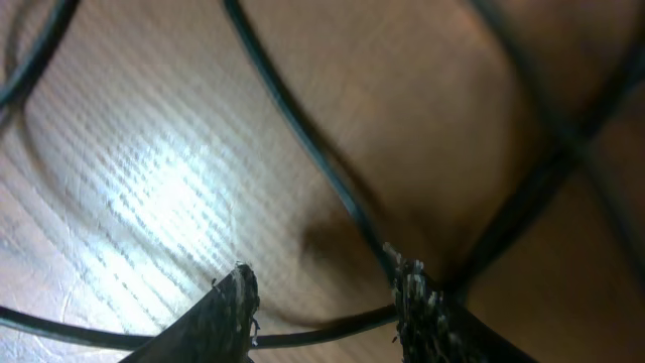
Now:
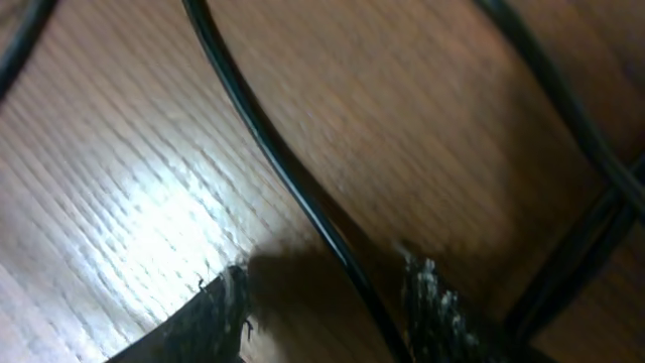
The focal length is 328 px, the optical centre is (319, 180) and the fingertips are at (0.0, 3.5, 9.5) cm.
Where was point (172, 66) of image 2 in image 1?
[194, 38]
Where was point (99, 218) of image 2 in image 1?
[135, 171]
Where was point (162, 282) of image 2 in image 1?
[192, 223]
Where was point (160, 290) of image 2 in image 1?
[190, 229]
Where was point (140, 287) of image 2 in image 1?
[173, 228]
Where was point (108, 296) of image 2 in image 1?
[145, 236]
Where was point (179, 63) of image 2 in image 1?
[199, 35]
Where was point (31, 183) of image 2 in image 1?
[74, 141]
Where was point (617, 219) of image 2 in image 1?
[560, 166]
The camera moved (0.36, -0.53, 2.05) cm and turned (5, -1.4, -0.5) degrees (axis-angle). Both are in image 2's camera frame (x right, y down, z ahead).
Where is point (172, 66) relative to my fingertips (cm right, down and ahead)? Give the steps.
Match in image 1: (194, 38)
Lens distortion: small
Corrected for the turn = (194, 38) rotated by (-5, 1.4, 0.5) degrees = (208, 71)
Shift in x = 208 - 172 = 36 px
Pixels from centre = 208 - 319 = -111 px
Depth = (focal length * move right - pixels from centre * move ahead) / shift = (328 * 0.36 - (-111) * 2.05) / 36 = (118.08 - (-227.55)) / 36 = 345.63 / 36 = 9.6 cm
Right of the camera = (x - centre x) * depth / focal length = (172 - 319) * 9.6 / 328 = -4.3 cm
Down from the camera = (y - centre y) * depth / focal length = (66 - 180) * 9.6 / 328 = -3.3 cm
From the fingertips = (right, down, depth) - fingertips = (-4.3, -3.3, 9.6) - (0.0, 3.5, 9.5) = (-4.3, -6.8, 0.1) cm
If I closed now, would that point be between the fingertips? no
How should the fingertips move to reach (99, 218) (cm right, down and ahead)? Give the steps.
Match in image 1: (135, 171)
Lens distortion: small
Corrected for the turn = (135, 171) rotated by (-5, 1.4, 0.5) degrees = (145, 198)
Shift in x = 145 - 99 = 46 px
Pixels from centre = 145 - 319 = -174 px
Depth = (focal length * move right - pixels from centre * move ahead) / shift = (328 * 0.36 - (-174) * 2.05) / 46 = (118.08 - (-356.7)) / 46 = 474.78 / 46 = 10.3 cm
Right of the camera = (x - centre x) * depth / focal length = (99 - 319) * 10.3 / 328 = -6.9 cm
Down from the camera = (y - centre y) * depth / focal length = (218 - 180) * 10.3 / 328 = 1.2 cm
From the fingertips = (right, down, depth) - fingertips = (-6.9, 1.2, 10.3) - (0.0, 3.5, 9.5) = (-6.9, -2.3, 0.8) cm
If I closed now, would that point be between the fingertips? no
